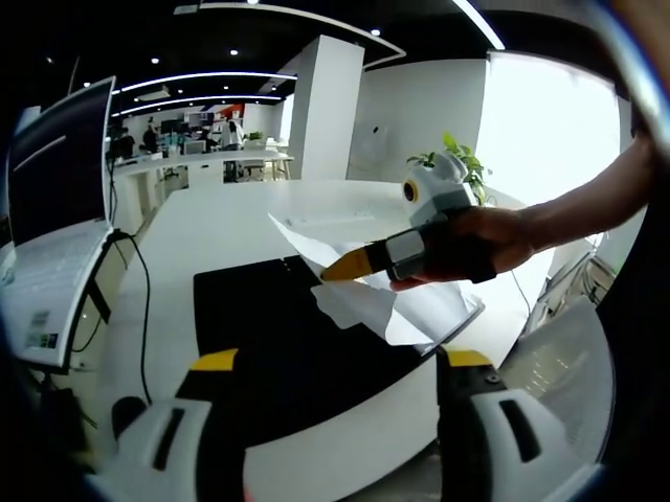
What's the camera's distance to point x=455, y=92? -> 2.02 meters
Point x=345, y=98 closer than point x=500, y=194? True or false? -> false
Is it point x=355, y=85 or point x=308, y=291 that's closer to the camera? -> point x=308, y=291
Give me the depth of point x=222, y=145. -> 3.72 meters
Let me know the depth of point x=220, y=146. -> 3.77 meters
